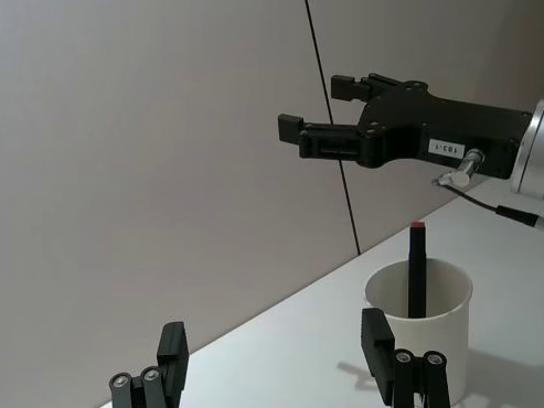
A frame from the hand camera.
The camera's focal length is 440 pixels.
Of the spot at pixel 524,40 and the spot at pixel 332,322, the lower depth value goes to the spot at pixel 332,322.
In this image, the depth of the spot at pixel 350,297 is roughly 22 inches.
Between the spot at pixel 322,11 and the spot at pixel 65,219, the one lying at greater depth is the spot at pixel 322,11.
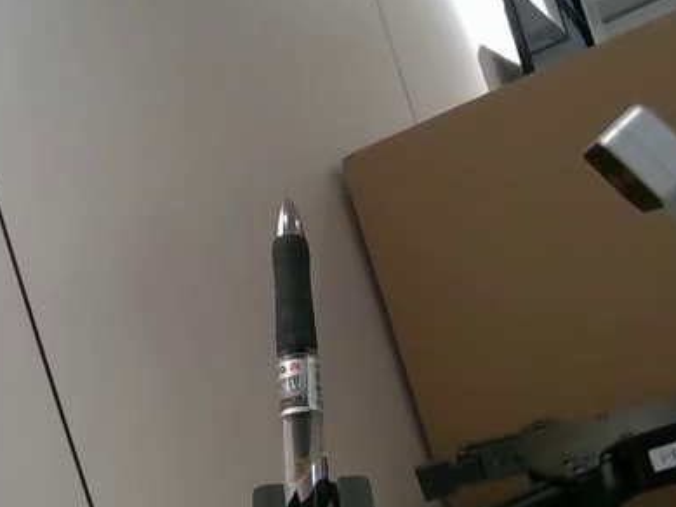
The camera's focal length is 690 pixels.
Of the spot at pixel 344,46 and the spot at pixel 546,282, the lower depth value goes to the spot at pixel 546,282.
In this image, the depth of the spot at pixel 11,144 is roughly 21 inches.
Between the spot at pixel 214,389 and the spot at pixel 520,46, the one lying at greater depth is the spot at pixel 520,46.
